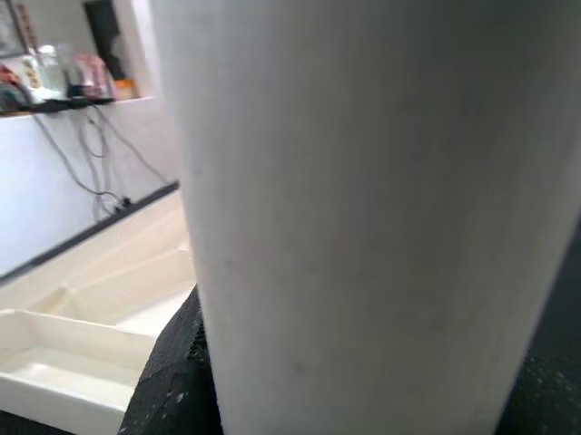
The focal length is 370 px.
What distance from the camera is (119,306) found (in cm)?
34.4

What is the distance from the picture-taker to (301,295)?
5.2 centimetres

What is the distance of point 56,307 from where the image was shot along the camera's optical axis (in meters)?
0.328

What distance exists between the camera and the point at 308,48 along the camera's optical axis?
4.0 centimetres

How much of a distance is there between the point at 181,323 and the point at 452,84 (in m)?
0.066

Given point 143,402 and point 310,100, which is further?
point 143,402

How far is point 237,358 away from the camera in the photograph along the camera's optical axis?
0.201 feet

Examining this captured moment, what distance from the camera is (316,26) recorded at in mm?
39

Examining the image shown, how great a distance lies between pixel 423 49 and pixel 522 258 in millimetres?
32

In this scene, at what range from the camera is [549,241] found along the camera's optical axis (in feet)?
0.168

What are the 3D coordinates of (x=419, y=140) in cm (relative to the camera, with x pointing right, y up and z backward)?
(1.5, 0.8, -4.2)

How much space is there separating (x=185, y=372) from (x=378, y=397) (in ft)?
0.112

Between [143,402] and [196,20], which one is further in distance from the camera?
[143,402]

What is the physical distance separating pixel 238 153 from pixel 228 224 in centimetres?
1.1

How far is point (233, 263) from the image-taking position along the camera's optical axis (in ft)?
0.176

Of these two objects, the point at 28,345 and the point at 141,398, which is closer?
the point at 141,398

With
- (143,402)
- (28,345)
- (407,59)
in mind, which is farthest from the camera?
(28,345)

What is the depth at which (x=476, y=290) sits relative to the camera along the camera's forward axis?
1.98 inches

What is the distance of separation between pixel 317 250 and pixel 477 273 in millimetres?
22

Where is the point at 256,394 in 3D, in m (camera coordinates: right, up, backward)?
(-0.006, -0.031, -0.062)

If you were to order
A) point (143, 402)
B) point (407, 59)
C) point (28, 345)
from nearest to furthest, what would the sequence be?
point (407, 59) < point (143, 402) < point (28, 345)

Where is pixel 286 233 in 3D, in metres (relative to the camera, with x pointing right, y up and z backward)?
(0.000, -0.003, -0.049)
